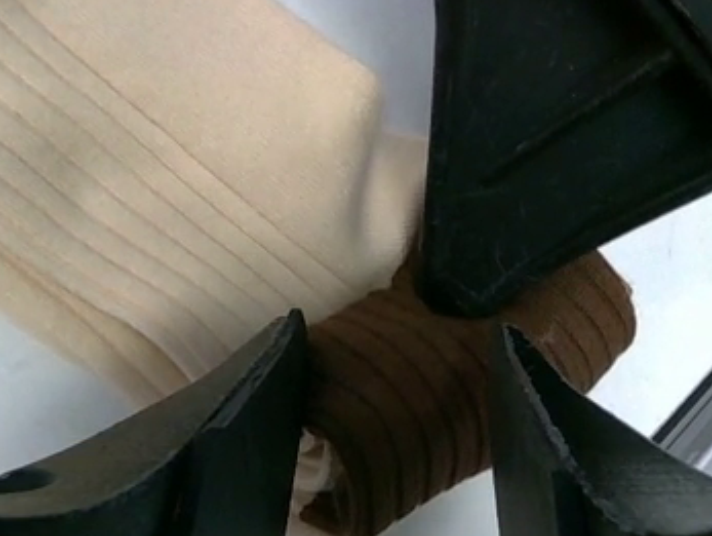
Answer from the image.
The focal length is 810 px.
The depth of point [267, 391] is 11.6cm.
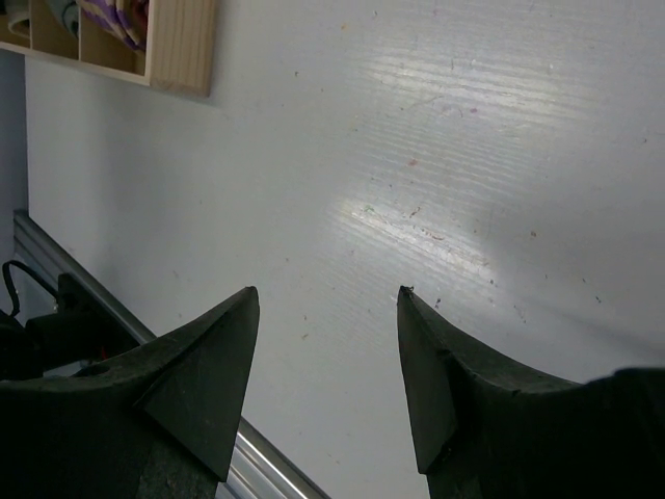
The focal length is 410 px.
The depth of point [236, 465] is 36.7cm.
